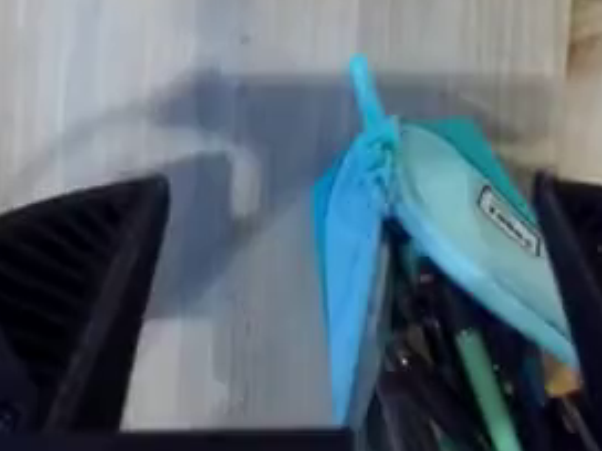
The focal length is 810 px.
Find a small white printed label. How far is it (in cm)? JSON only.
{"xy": [492, 204], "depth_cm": 30.8}
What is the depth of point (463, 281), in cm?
26.8
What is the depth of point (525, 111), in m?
0.351
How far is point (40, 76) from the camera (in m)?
0.343
